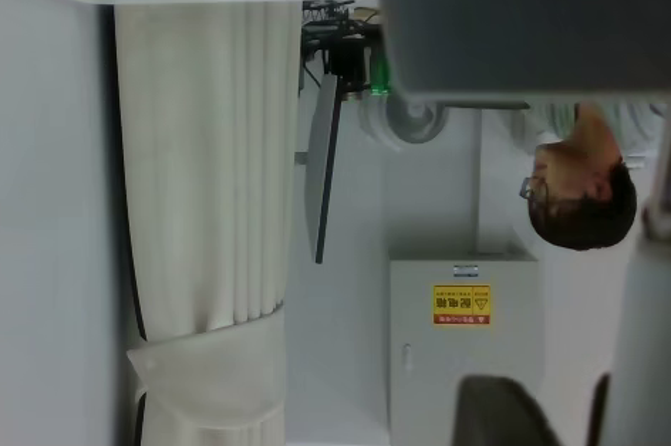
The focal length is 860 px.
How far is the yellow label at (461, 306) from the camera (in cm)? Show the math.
Real span ≈ 23.0 cm
Edges: (432, 306), (491, 306)
Span in pixels = 491 - 432 = 59 px
Depth = focal length * real span / span in pixels = 860 * 23.0 / 59 = 335.3 cm
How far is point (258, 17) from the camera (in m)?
0.843
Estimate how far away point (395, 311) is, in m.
3.581
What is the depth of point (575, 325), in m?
3.503
